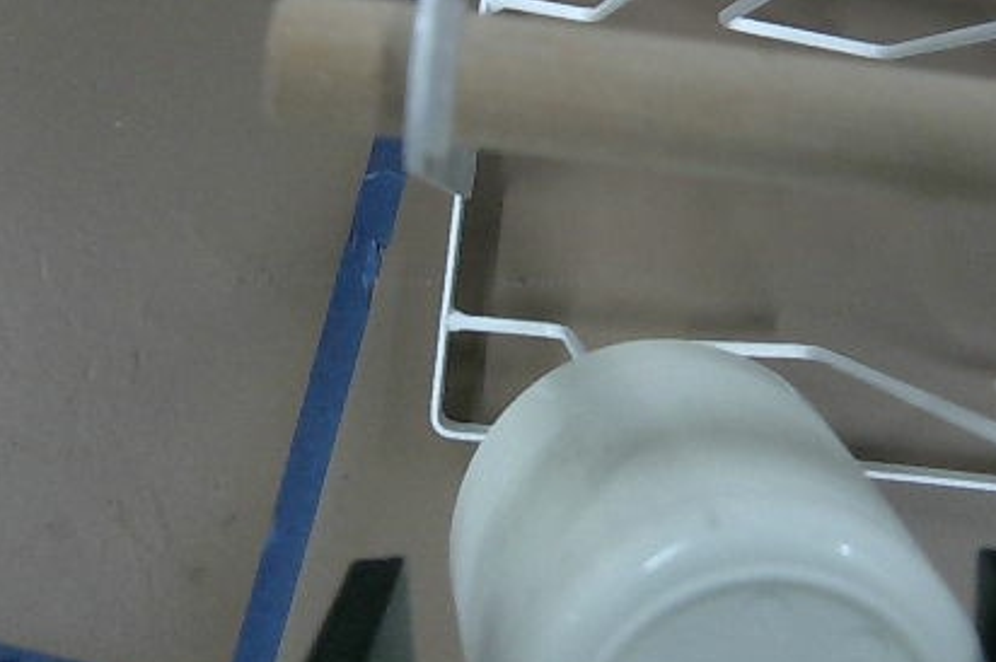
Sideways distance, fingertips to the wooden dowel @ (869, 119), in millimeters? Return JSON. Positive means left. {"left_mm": -14}
